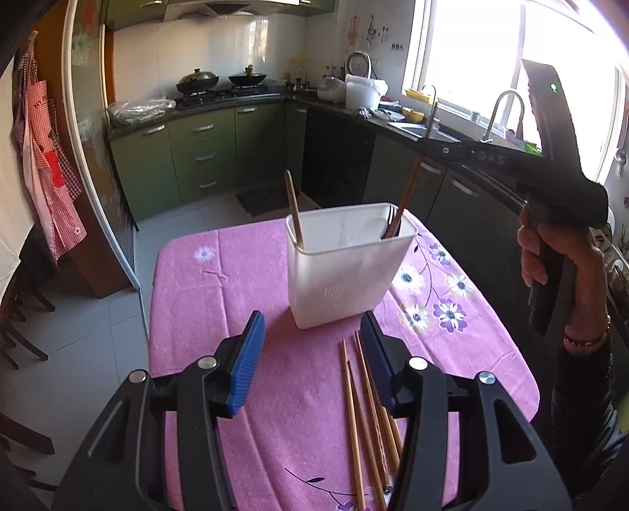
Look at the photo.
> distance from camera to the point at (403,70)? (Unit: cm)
119.2cm.
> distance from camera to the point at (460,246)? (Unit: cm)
87.3cm.
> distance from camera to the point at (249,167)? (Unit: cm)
174.9cm.
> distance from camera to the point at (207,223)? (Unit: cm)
161.1cm.
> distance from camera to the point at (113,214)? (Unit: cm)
99.1cm.
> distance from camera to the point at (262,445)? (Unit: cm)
21.5cm.
